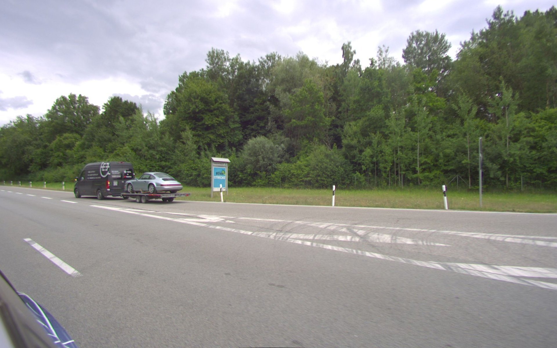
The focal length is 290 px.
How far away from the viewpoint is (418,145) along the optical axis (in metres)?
27.9

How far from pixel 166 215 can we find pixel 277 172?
24773mm

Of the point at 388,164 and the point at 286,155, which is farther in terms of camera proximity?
the point at 286,155

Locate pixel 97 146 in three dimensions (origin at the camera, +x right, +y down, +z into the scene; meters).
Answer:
(-30.70, -4.48, 50.24)

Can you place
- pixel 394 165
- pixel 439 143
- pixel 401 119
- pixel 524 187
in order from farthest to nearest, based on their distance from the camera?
pixel 401 119, pixel 394 165, pixel 439 143, pixel 524 187

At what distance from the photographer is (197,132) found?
156 ft

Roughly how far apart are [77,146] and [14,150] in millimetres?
24806

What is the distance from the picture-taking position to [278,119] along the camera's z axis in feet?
170

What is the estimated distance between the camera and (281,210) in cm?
1257

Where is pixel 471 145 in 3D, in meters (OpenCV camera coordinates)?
(17.84, -2.41, 26.12)

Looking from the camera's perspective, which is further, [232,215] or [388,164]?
[388,164]

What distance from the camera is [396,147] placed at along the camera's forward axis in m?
30.3

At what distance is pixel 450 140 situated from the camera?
25.7 m

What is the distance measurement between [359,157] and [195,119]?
2715 centimetres

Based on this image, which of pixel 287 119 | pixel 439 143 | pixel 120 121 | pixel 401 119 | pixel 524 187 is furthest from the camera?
pixel 120 121

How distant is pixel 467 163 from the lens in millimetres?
25167

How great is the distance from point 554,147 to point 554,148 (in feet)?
0.34

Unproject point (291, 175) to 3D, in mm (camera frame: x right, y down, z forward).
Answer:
(2029, 280, 34643)

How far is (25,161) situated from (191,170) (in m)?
53.8

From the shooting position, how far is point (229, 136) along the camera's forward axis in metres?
46.2

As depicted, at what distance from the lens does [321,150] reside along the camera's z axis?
31.8 metres

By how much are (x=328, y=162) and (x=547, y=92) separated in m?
21.6

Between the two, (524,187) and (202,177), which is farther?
(202,177)
